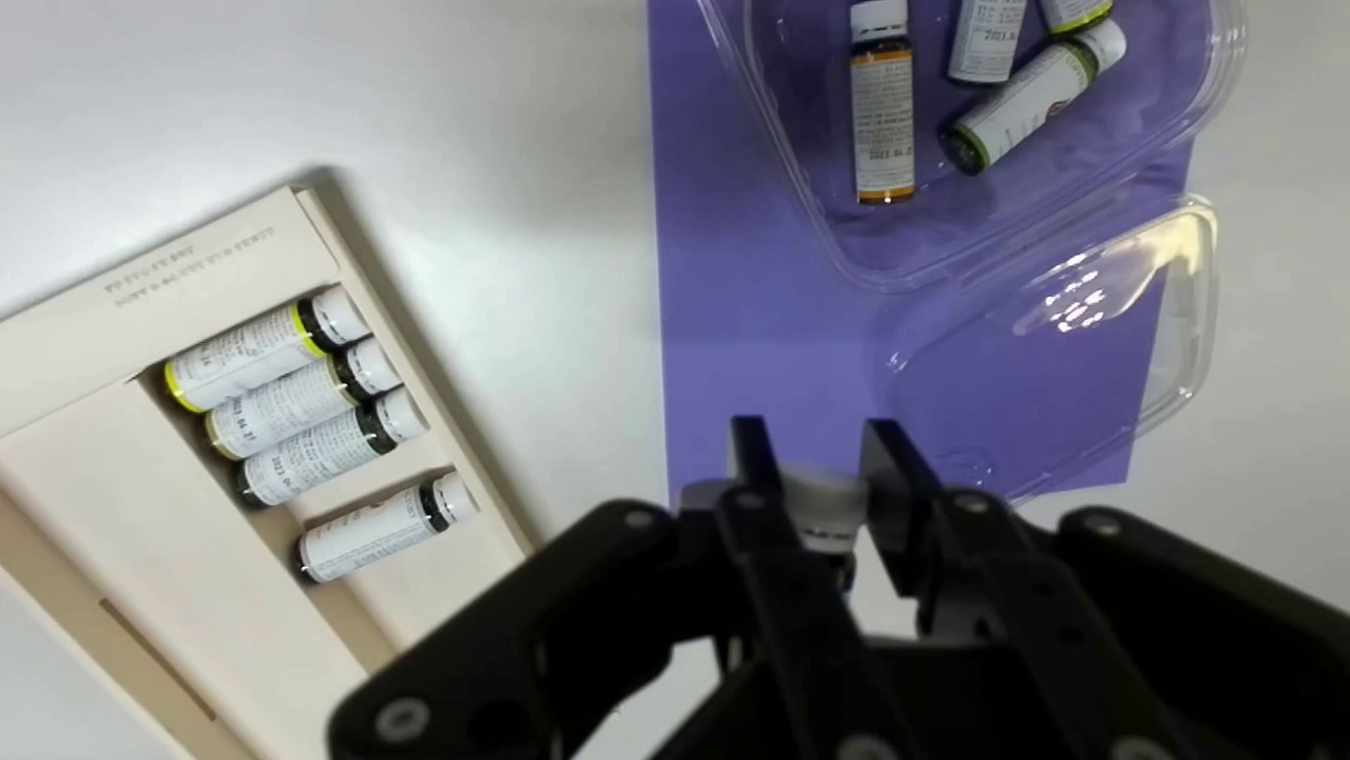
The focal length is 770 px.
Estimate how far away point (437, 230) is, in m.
0.32
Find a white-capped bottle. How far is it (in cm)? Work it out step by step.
Position in the image: (334, 383)
Edges: (209, 441), (387, 359)
Apparent size = √((387 - 209)² + (441 - 359)²) = 196 px
Actual size ≈ 7.7 cm
Distance from the camera = focal length × actual size / apparent size = 770 × 7.7 / 196 = 30.2 cm
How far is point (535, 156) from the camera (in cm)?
31.5
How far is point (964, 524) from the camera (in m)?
0.12
